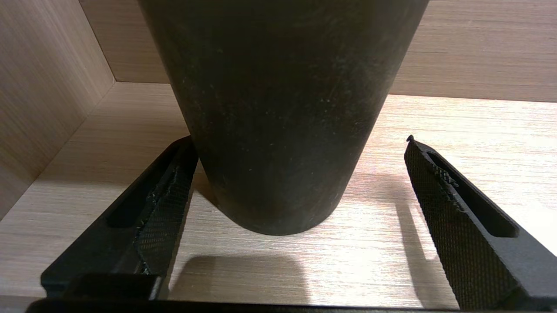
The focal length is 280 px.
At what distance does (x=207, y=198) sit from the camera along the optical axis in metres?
0.120

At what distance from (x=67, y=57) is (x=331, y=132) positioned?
0.142 metres

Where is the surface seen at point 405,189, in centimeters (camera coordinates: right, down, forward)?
(5.8, 1.3, 12.7)

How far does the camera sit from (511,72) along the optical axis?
0.547 ft

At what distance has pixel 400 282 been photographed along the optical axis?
0.324 ft

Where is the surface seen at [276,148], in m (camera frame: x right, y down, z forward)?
(-0.001, -0.004, 0.086)

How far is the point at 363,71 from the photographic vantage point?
69mm

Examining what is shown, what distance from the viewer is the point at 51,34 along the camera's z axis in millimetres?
131

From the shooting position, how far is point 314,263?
0.103 meters

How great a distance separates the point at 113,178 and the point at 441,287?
14.0 cm

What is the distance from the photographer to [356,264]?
0.103 m

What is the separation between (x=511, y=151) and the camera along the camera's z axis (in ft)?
0.479

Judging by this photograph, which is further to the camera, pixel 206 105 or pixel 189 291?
pixel 189 291

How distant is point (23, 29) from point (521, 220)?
0.224 m

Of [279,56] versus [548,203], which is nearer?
[279,56]

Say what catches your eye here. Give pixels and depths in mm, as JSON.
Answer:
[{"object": "dark cup", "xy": [279, 108], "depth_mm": 73}]

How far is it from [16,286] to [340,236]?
0.114 metres

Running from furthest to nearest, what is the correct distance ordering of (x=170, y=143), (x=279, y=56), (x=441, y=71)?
(x=441, y=71) → (x=170, y=143) → (x=279, y=56)
